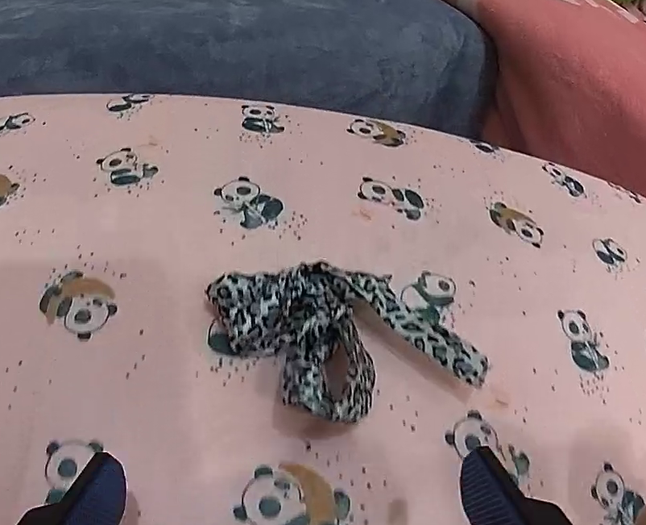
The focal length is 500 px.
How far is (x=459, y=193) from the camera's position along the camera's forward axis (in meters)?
0.272

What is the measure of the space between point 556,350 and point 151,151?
227 millimetres

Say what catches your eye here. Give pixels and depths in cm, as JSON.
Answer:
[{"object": "blue-grey plush cushion", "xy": [169, 27], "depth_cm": 38.9}]

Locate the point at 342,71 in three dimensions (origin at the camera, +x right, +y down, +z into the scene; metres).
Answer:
(0.022, -0.198, 0.486)

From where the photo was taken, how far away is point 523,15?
50.9 cm

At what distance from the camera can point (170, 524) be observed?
0.433 ft

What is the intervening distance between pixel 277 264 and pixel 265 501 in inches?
3.92

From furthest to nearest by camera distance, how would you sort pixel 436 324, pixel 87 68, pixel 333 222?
pixel 87 68
pixel 333 222
pixel 436 324

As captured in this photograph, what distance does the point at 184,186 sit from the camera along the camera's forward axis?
9.22 inches

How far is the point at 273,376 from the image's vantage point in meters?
0.174

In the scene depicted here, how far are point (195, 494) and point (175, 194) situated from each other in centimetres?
14.2

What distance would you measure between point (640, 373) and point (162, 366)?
0.743ft

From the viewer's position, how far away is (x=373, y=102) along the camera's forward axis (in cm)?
53.0

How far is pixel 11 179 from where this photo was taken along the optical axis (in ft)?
0.732

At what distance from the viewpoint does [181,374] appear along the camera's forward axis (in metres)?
0.168

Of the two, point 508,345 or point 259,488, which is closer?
point 259,488

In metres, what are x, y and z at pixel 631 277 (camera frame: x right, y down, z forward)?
(0.189, 0.004, 0.261)

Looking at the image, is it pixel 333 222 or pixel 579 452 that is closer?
pixel 579 452
